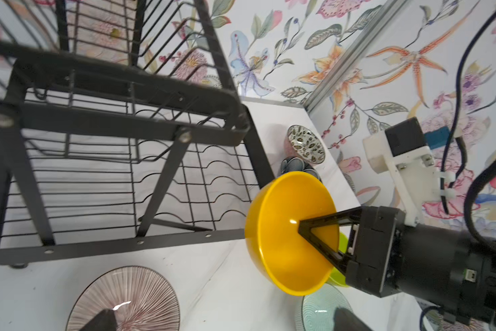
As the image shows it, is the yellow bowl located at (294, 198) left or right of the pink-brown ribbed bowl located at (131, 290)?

Right.

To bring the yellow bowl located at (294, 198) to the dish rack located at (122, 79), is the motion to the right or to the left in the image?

Left.

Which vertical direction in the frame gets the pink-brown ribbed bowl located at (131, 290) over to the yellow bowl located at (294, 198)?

Up.

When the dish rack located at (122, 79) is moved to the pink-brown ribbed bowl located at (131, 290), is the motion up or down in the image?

Down.

